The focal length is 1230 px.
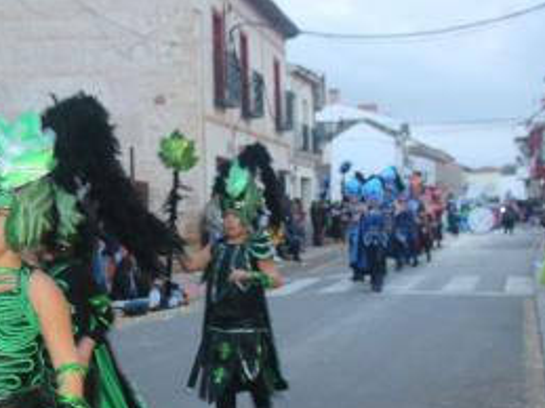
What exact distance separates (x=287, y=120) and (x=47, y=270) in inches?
1696

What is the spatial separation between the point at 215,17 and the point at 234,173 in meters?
26.9

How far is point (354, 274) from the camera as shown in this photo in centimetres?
2429

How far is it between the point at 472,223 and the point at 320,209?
1806 cm

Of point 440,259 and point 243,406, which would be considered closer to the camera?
point 243,406

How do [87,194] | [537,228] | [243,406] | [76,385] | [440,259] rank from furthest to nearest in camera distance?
[537,228] > [440,259] > [243,406] > [87,194] > [76,385]

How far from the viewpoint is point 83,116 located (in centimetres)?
586

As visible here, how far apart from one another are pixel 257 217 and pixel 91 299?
273 centimetres

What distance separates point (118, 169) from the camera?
591 cm

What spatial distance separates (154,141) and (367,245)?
10234 millimetres

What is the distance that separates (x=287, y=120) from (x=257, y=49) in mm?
6802

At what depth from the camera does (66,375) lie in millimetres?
3735

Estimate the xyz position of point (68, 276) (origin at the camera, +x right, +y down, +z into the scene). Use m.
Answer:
(-0.91, 0.32, 5.40)

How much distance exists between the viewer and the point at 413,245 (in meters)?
29.9

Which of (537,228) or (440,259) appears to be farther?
(537,228)

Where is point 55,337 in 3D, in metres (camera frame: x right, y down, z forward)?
(-0.68, 0.42, 3.81)

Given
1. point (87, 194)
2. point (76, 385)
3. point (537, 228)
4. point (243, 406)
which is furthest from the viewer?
point (537, 228)

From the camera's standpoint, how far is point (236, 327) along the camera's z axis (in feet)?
25.8

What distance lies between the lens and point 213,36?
34.0 meters

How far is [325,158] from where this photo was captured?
68.6 metres

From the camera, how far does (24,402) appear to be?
12.7 feet

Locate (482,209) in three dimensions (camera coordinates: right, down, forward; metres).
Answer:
(10.12, 0.29, 60.25)

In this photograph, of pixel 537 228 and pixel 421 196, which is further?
pixel 537 228
